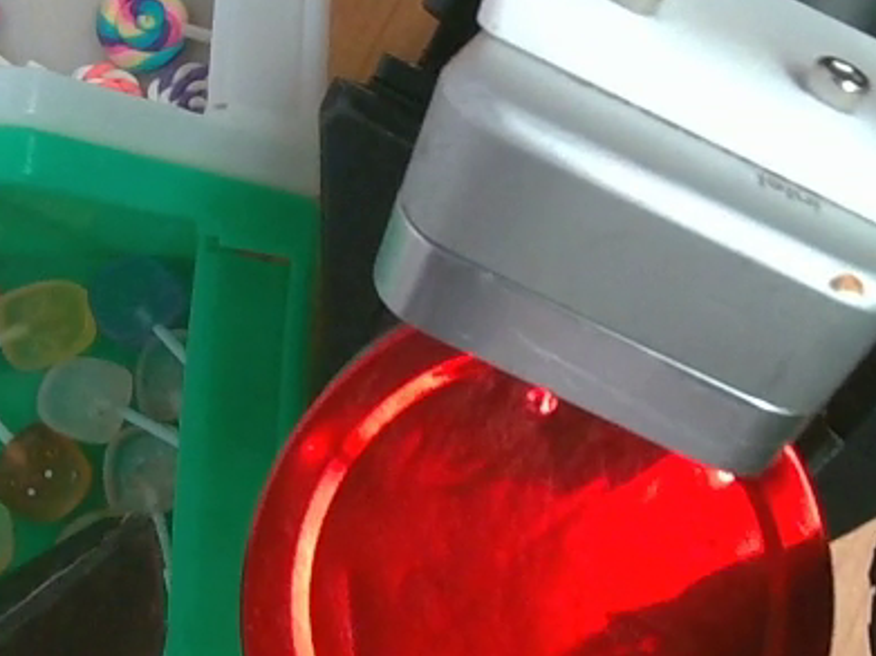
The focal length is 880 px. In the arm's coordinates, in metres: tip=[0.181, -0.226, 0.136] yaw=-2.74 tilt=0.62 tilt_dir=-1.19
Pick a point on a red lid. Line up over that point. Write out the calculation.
Red lid: at (505, 594)
Going straight down, the gripper lands at: (519, 573)
Error right in the picture ≈ -0.002 m
Error up in the picture ≈ -0.001 m
Picture right, in the arm's axes = (cos(yaw), sin(yaw)) = (cos(-2.74), sin(-2.74)) = (-0.920, -0.391)
Picture up, in the arm's axes = (-sin(yaw), cos(yaw)) = (0.391, -0.920)
Move = error right × picture right + error up × picture up = -0.002 × (-0.920, -0.391) + (-0.001) × (0.391, -0.920) = (0.001, 0.002) m
New position = tip + move = (0.181, -0.226) + (0.001, 0.002) = (0.182, -0.224) m
Distance to move = √(0.001² + 0.002²) = 0.002 m
Lined up before moving (within 0.02 m)? 0.002 < 0.02, so yes
